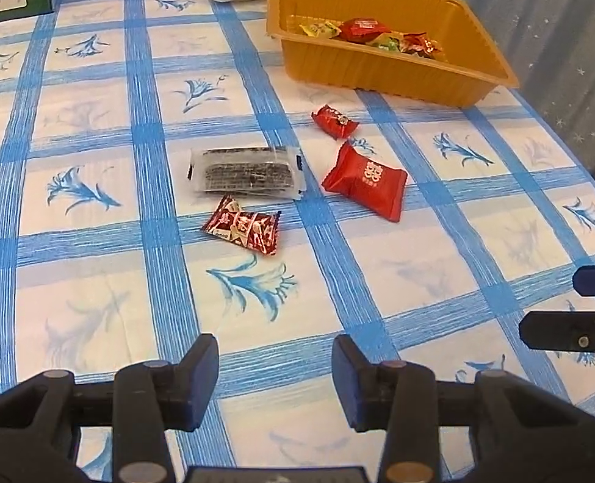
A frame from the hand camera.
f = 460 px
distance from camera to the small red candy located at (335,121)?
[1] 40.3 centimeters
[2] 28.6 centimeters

1

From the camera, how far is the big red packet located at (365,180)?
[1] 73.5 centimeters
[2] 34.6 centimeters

2

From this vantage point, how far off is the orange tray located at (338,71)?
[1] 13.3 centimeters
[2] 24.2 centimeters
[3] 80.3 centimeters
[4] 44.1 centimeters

4

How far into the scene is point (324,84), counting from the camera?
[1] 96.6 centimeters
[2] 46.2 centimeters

2

